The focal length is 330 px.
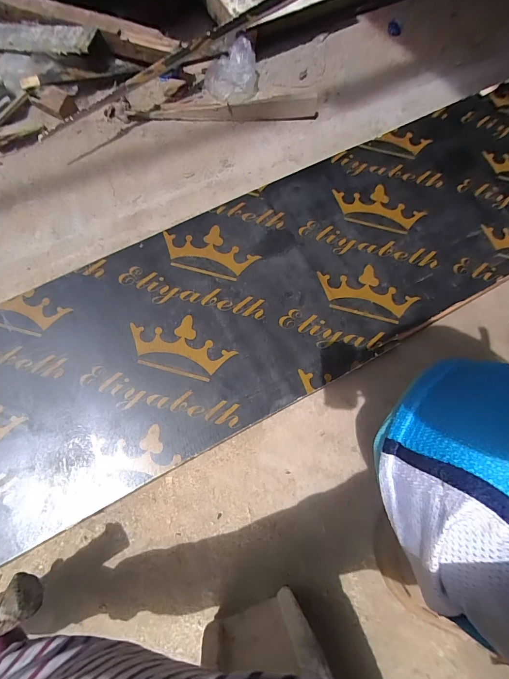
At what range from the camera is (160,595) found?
17.28 inches

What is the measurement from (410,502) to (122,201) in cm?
68.5

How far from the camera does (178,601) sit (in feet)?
1.448

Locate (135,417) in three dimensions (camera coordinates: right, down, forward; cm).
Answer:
(-17.9, 11.6, 46.2)

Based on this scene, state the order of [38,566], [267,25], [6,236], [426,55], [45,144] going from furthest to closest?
1. [426,55]
2. [267,25]
3. [45,144]
4. [6,236]
5. [38,566]

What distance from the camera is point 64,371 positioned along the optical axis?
46.8 cm

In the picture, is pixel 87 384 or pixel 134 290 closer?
pixel 87 384

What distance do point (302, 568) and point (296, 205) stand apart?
1.948 feet

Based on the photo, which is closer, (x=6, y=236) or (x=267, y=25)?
(x=6, y=236)

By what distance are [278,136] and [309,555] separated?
83.9cm

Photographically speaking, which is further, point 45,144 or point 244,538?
point 45,144

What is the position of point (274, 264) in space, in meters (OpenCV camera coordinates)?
(0.028, -0.129, 0.576)

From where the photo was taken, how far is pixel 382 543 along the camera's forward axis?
1.648 feet

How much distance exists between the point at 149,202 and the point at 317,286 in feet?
1.257

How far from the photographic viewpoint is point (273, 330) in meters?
0.536

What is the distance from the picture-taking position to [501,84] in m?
0.787

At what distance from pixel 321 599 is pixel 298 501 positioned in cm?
12.7

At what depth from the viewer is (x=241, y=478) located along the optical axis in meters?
0.503

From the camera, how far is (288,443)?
532mm

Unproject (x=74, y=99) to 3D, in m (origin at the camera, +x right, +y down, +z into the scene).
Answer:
(-0.406, -0.533, 0.687)

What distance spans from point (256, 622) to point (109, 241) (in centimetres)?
65.3

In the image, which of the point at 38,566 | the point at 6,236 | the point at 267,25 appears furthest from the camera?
the point at 267,25

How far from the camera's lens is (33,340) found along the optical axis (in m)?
0.475
